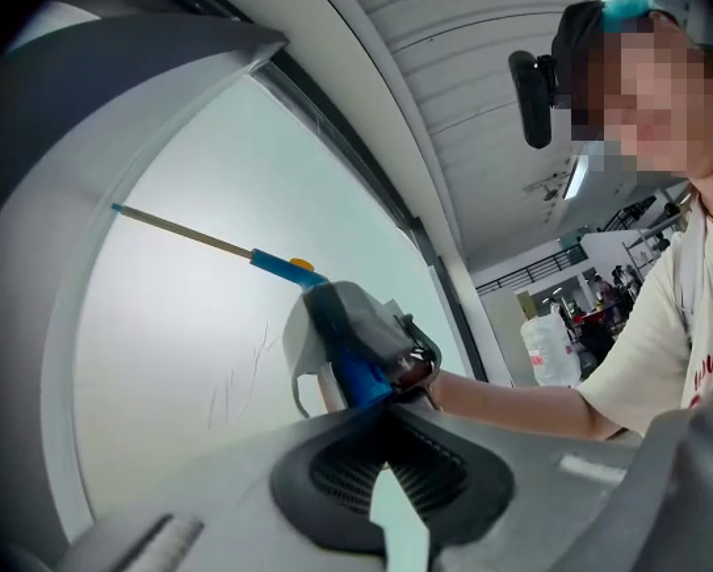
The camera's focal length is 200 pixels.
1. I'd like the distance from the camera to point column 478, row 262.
3.25 metres
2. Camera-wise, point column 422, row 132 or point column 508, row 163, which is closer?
Point column 422, row 132
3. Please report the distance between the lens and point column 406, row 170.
1.36 metres
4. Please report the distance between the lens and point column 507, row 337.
1.78 metres
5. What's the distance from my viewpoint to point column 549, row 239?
2.73 metres
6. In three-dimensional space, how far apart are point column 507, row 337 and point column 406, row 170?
1.99 metres
